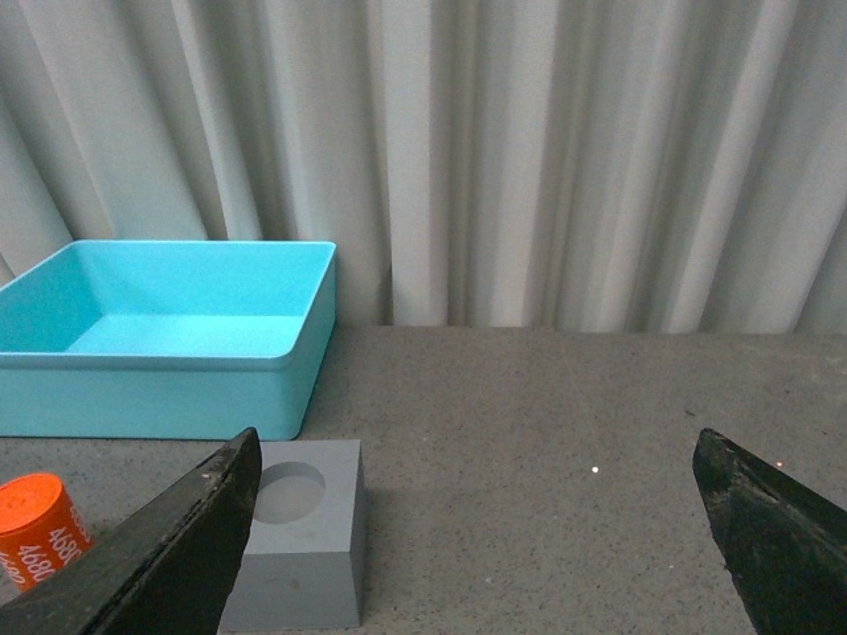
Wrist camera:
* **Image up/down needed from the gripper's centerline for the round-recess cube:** Down.
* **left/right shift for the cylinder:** Left: 0.231 m.
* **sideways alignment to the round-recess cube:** Left: 0.082 m.
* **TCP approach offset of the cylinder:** 0.127 m.
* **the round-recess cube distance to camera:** 0.304 m.
